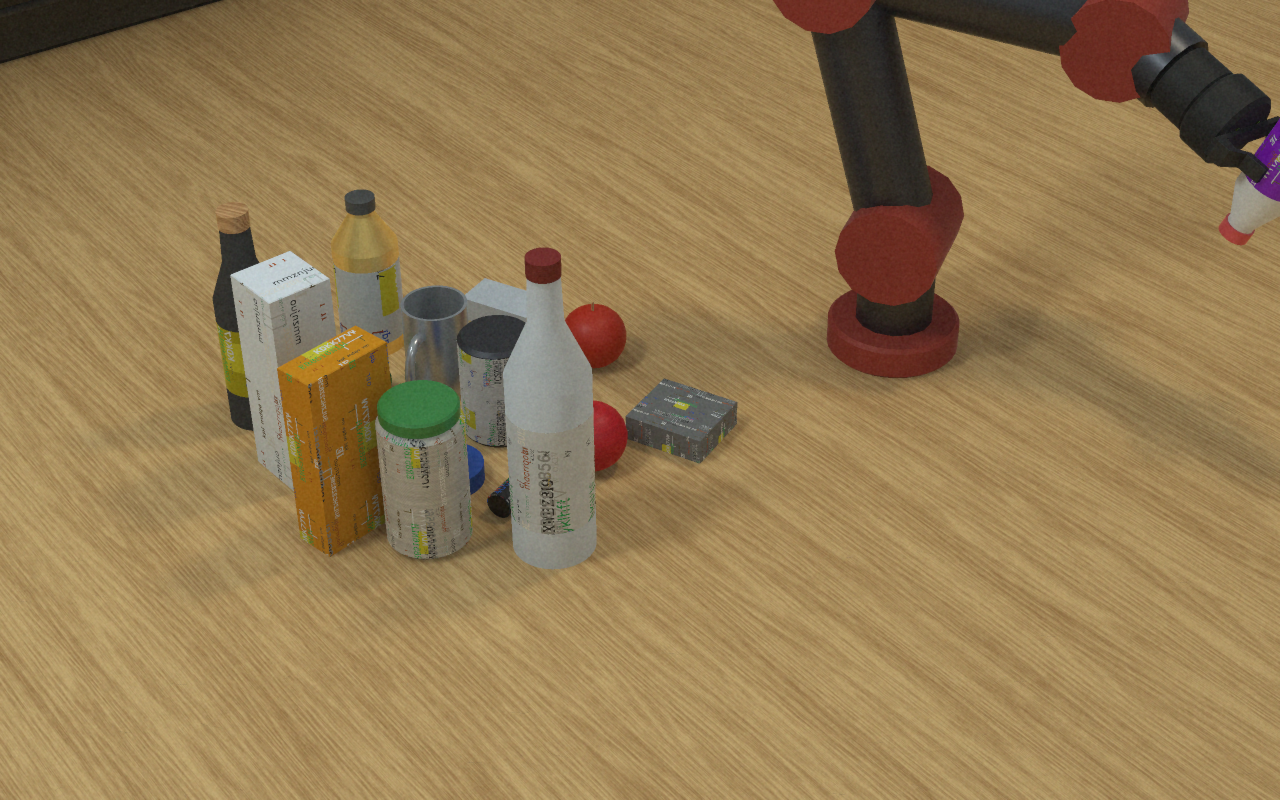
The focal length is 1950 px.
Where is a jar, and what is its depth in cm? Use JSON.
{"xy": [424, 469], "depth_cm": 168.6}
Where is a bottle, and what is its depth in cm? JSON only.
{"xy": [549, 428], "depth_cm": 165.0}
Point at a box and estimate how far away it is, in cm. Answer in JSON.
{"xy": [336, 437], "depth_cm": 169.9}
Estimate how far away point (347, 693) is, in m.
1.612
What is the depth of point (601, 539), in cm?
177.3
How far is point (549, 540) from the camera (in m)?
1.721
